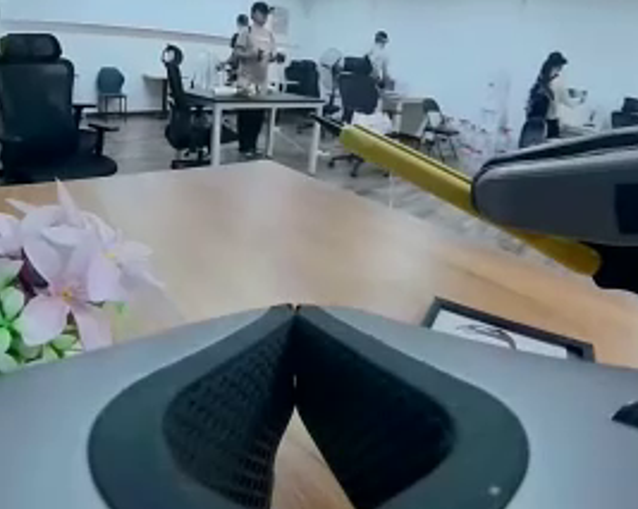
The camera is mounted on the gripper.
Q1. Is the point at (534, 328) nearer the camera than the point at (275, 106), or is it the reverse?
a: the point at (534, 328)
b: the point at (275, 106)
A1. a

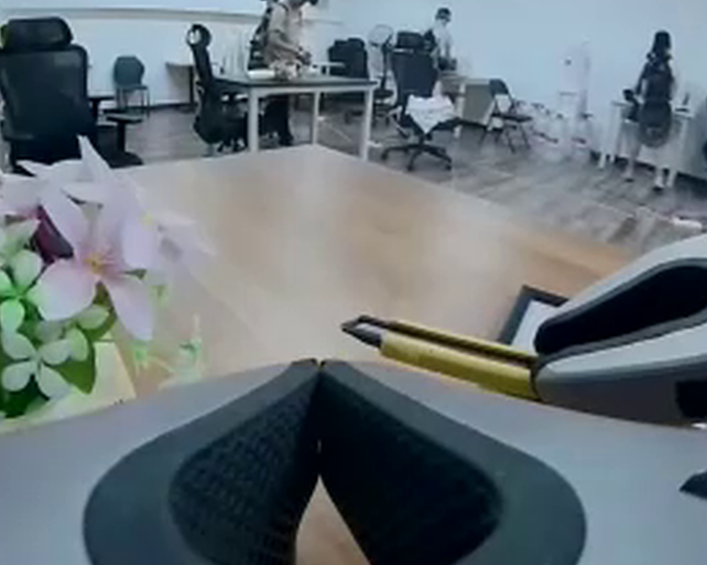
Q2. Is the point at (115, 286) nearer the camera than the point at (88, 126), or is it the reverse?
a: the point at (115, 286)
b: the point at (88, 126)
A2. a

